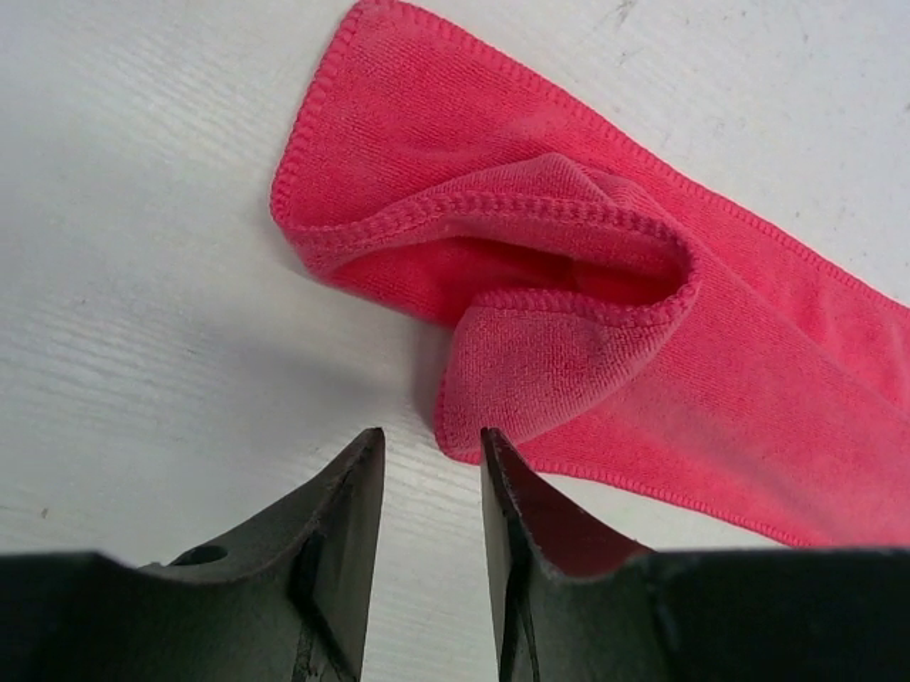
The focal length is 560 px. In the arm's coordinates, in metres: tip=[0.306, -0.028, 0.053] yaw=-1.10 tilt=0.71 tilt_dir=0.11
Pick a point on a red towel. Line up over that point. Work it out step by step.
Red towel: pixel (697, 397)
Going straight down, the gripper lands at: (401, 395)
Error right in the image ≈ 0.112 m
Error up in the image ≈ -0.005 m
Image right, in the arm's axes = (cos(yaw), sin(yaw)) = (cos(-1.10), sin(-1.10)) = (0.454, -0.891)
Image up, in the arm's axes = (-sin(yaw), cos(yaw)) = (0.891, 0.454)
Move = error right × image right + error up × image up = 0.112 × (0.454, -0.891) + (-0.005) × (0.891, 0.454) = (0.046, -0.102) m
New position = tip + move = (0.306, -0.028) + (0.046, -0.102) = (0.352, -0.130) m
Distance to move = √(0.046² + (-0.102)²) = 0.112 m
Lined up already (within 0.02 m)? 0.112 ≥ 0.02, so no
